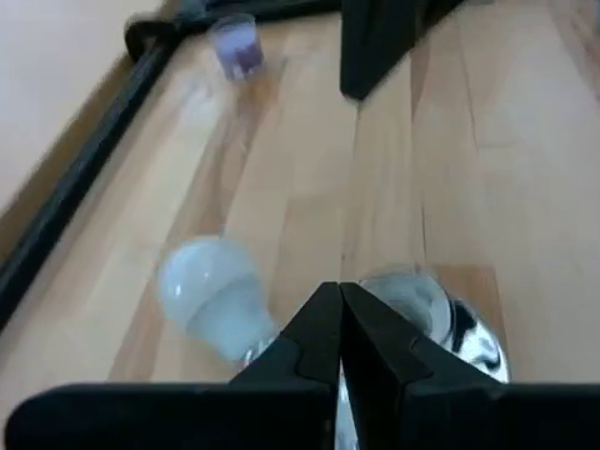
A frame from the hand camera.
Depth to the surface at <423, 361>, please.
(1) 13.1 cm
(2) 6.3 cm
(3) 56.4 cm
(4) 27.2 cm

2

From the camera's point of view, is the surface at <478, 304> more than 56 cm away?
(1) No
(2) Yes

1

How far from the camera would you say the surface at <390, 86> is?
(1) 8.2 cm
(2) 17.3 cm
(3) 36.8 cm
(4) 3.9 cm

3

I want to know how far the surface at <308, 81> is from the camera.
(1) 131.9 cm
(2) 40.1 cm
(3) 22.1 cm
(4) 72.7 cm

2

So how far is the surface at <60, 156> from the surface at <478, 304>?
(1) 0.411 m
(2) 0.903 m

1

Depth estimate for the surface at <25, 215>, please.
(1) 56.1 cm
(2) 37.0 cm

2

